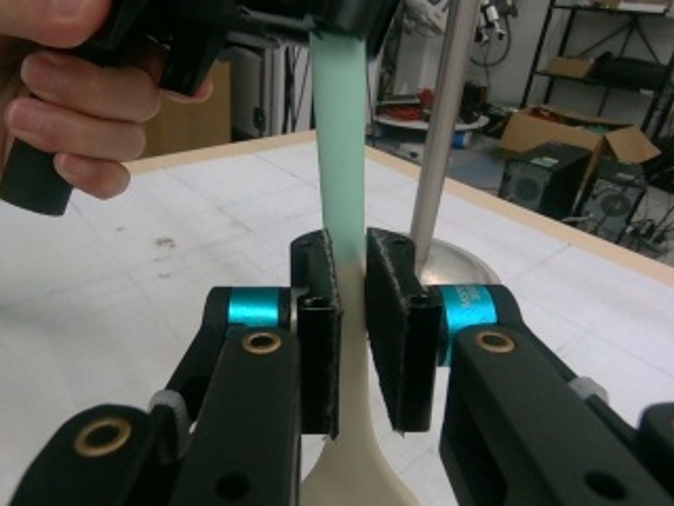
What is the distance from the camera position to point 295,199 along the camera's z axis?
52.2cm

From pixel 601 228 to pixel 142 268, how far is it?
1728 millimetres

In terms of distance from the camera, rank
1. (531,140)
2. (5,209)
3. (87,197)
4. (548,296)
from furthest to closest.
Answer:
(531,140), (87,197), (5,209), (548,296)

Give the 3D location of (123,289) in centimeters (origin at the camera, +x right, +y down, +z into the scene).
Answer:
(-16.7, 2.9, 34.4)

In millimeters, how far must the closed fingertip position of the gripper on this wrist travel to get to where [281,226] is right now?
354

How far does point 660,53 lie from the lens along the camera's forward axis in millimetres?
2835

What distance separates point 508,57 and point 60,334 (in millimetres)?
3548

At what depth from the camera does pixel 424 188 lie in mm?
353

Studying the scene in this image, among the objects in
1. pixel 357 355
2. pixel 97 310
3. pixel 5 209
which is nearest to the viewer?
pixel 357 355

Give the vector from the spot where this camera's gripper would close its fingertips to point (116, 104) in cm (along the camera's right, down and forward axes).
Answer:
(-7.8, -6.2, 4.4)

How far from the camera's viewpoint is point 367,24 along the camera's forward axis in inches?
3.57

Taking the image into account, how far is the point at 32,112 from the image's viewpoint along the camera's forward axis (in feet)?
0.483

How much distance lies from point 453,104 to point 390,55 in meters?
2.855

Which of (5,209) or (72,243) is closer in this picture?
(72,243)

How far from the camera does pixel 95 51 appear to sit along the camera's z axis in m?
0.154

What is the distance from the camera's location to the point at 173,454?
0.057m

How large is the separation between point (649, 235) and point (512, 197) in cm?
56.2

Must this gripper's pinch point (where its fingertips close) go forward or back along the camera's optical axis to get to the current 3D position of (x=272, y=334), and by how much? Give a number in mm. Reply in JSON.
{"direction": "back", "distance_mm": 44}

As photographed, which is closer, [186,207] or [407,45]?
[186,207]

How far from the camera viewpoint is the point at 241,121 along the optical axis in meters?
2.339

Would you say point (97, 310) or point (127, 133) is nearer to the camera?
point (127, 133)

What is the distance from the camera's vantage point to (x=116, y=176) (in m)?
0.170

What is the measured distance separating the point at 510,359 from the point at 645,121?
3214mm

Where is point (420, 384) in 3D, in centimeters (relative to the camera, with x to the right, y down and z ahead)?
(1.4, 2.2, 7.9)

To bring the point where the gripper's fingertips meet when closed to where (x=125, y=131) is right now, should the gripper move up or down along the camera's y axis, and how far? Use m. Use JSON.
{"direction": "up", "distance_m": 0.054}

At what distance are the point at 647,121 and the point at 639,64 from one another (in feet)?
1.229

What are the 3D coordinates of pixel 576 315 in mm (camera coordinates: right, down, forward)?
(185, 49, 371)
